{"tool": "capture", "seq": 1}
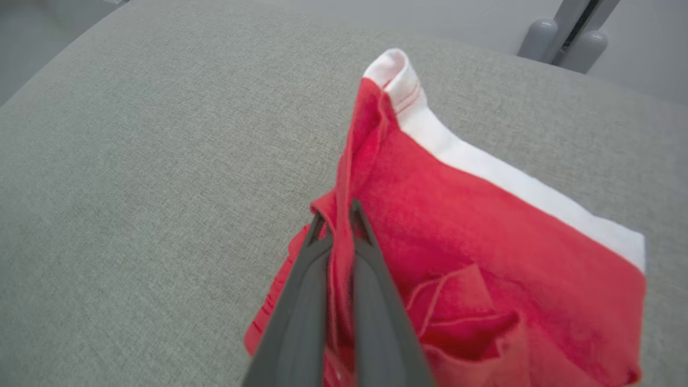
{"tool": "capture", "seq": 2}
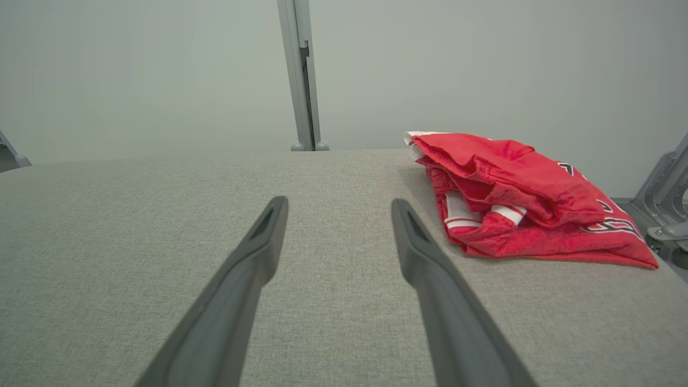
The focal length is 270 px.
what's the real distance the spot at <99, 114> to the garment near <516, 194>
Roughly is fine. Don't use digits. one hundred one centimetres
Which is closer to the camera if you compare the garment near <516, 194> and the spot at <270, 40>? the garment near <516, 194>
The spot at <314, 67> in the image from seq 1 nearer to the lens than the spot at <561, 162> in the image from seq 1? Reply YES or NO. NO
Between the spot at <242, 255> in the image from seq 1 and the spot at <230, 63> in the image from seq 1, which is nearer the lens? the spot at <242, 255> in the image from seq 1
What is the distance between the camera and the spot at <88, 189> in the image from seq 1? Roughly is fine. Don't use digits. twenty centimetres
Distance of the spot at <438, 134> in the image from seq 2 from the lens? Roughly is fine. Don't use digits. thirty-two centimetres
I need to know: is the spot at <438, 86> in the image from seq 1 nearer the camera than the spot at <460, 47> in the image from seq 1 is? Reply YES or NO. YES
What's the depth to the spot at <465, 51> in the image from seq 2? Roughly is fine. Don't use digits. fifty-nine centimetres
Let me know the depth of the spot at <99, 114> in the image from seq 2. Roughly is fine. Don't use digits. seventy-four centimetres
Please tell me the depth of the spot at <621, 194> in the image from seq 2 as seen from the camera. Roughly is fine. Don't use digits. seventy-seven centimetres
